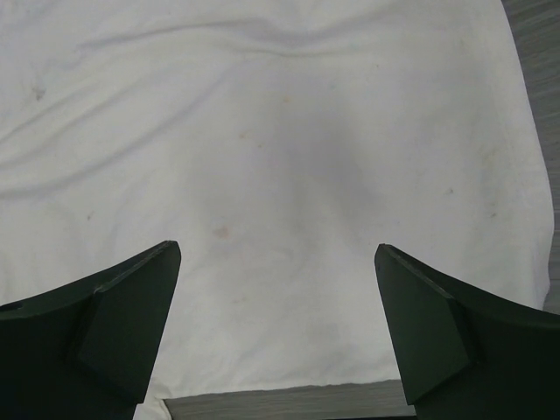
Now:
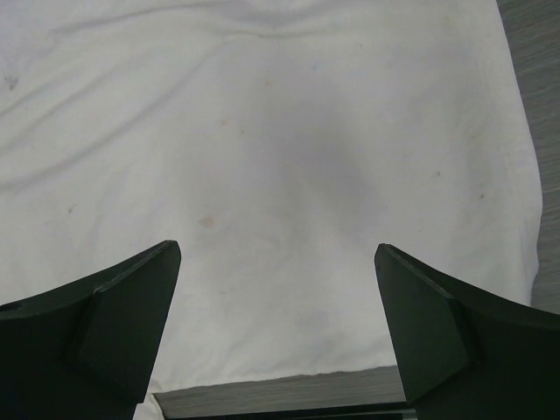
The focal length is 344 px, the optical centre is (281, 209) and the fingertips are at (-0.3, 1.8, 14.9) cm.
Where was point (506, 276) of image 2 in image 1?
[516, 294]
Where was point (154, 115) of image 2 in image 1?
[174, 127]
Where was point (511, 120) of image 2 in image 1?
[523, 141]
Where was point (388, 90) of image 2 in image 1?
[403, 110]
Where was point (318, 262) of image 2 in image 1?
[330, 275]
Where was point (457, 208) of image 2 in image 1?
[469, 226]
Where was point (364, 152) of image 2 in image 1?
[378, 169]
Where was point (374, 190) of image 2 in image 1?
[386, 205]
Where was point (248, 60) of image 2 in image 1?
[268, 78]
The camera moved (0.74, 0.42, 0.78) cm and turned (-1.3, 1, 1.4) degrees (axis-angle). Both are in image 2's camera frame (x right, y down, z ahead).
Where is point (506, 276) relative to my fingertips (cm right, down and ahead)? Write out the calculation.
Match in image 1: (516, 294)
Lens distortion: small
With the camera's turn undone = (516, 294) rotated by (1.3, -1, -1.4) degrees = (508, 279)
Parallax in y = 279 − 276 = 3 px, too small to triangulate
Depth by eye ≈ 25.6 cm
Right of the camera ≈ 17.0 cm
Down from the camera ≈ 5.0 cm
From the fingertips = (right, down, depth) − fingertips = (17.0, 5.0, 25.6) − (-0.3, 1.8, 14.9) = (17.3, 3.2, 10.7) cm
Would closing now pinch that exact spot? no
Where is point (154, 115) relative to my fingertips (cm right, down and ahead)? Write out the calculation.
Match in image 1: (174, 127)
Lens distortion: small
With the camera's turn undone = (174, 127) rotated by (1.3, -1, -1.4) degrees = (165, 121)
Parallax in x = 165 − 154 = 11 px
Pixels from centre = 165 − 281 = -116 px
Depth = (focal length × move right − pixels from centre × move ahead) ÷ parallax = (344 × 0.74 − (-116) × 0.78) ÷ 11 = (254.56 − (-90.48)) ÷ 11 = 345.04 ÷ 11 = 31.4 cm
Right of the camera = (x − centre x) × depth ÷ focal length = (154 − 281) × 31.4 ÷ 344 = -11.6 cm
Down from the camera = (y − centre y) × depth ÷ focal length = (115 − 209) × 31.4 ÷ 344 = -8.6 cm
From the fingertips = (right, down, depth) − fingertips = (-11.6, -8.6, 31.4) − (-0.3, 1.8, 14.9) = (-11.3, -10.4, 16.5) cm
Would closing now pinch that exact spot? no
